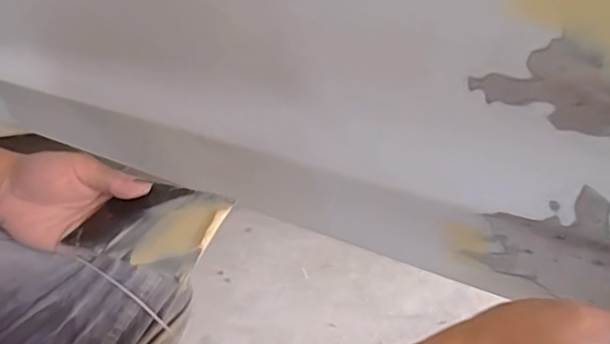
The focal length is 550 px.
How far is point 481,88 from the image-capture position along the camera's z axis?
12.34 inches

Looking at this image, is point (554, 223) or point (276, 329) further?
point (276, 329)

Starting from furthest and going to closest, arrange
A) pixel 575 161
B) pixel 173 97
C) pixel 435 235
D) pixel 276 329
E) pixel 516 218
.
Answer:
pixel 276 329
pixel 173 97
pixel 435 235
pixel 516 218
pixel 575 161

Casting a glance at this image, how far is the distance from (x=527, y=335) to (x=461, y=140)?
4.73 inches

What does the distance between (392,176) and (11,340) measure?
0.30 m

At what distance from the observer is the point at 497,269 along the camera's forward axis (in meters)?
0.39

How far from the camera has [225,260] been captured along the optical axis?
85.6 cm

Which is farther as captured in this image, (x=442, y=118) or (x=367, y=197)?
(x=367, y=197)

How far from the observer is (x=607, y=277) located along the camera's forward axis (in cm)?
33.6

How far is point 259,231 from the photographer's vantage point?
0.91 m

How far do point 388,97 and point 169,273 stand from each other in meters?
0.19

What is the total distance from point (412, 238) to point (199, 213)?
0.16 meters

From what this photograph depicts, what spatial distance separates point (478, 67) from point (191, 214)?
229 millimetres

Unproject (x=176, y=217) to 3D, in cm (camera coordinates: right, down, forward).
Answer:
(-9.5, 3.3, 41.6)

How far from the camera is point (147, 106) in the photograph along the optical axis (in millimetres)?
501

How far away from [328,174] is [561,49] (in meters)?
0.19

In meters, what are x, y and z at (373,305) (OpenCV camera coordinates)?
(0.093, 0.179, 0.746)

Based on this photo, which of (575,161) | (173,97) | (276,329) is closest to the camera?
(575,161)

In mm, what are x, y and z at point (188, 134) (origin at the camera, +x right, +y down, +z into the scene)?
(-101, -33, 484)

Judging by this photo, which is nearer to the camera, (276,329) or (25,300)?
(25,300)

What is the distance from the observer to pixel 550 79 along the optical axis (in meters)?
0.28

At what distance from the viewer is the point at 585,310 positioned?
29.3 cm

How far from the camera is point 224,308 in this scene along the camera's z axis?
2.585 ft
